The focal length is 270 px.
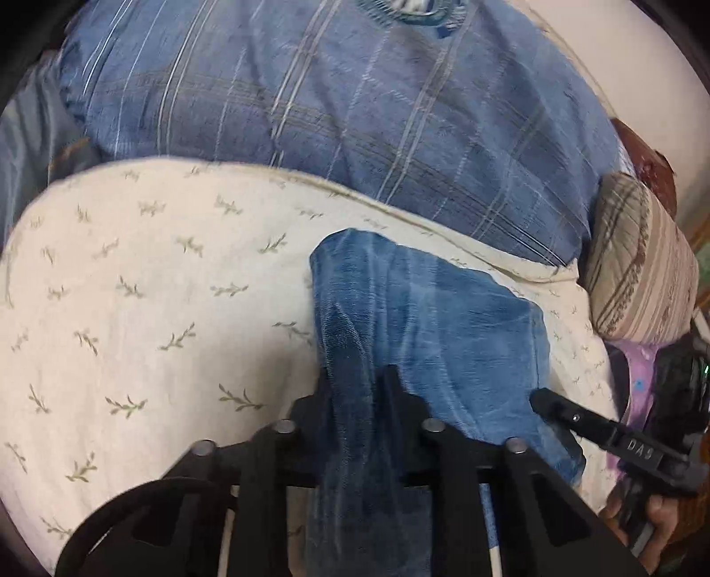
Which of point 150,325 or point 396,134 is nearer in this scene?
point 150,325

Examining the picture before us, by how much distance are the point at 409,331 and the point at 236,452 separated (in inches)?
4.09

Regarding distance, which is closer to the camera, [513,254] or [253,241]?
[253,241]

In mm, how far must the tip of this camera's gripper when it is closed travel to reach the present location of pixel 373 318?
30

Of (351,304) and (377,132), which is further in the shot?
(377,132)

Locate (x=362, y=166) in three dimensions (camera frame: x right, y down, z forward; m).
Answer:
(0.006, -0.159, 0.297)

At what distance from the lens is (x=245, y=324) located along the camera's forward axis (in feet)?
0.541

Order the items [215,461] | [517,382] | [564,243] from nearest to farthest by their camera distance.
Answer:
[215,461] < [517,382] < [564,243]

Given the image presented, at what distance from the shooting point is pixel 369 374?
0.125 metres

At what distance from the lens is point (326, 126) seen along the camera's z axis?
26.4cm

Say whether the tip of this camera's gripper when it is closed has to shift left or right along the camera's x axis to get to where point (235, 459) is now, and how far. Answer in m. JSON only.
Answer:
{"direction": "left", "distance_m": 0.037}

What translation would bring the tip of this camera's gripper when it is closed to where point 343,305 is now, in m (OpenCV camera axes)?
(-0.007, -0.033, 0.013)

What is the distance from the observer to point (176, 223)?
0.592 feet

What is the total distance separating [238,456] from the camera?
2.73 inches

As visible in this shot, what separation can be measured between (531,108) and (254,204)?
0.389m

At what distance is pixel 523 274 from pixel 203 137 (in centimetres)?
49.1

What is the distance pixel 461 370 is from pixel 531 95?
15.51 inches

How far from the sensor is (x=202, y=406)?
0.126 metres

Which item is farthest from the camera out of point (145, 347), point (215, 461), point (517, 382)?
point (517, 382)

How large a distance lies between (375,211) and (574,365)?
37.1cm

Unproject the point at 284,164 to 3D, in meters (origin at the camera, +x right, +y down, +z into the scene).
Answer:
(-0.085, -0.157, 0.281)

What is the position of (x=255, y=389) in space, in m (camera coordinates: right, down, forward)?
(-0.059, 0.051, 0.146)

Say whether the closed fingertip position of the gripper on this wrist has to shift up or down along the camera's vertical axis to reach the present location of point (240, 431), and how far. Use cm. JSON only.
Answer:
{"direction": "down", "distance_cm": 3.6}

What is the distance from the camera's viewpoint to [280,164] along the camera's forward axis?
11.03 inches

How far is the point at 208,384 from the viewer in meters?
0.135

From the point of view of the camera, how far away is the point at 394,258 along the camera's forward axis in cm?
16.3

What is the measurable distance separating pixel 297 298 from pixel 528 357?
0.174 metres
